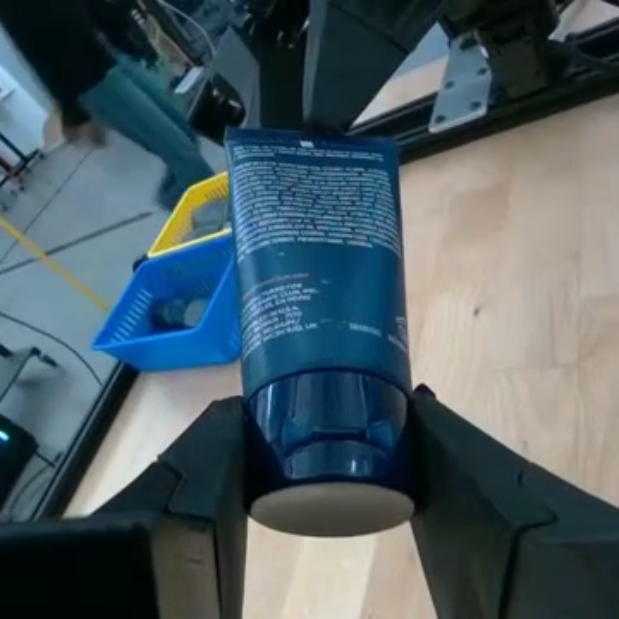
the dark blue tube depth estimate (metres): 0.094
the dark blue tube span across (metres): 0.029
physical length of the dark blue tube (metres): 0.076
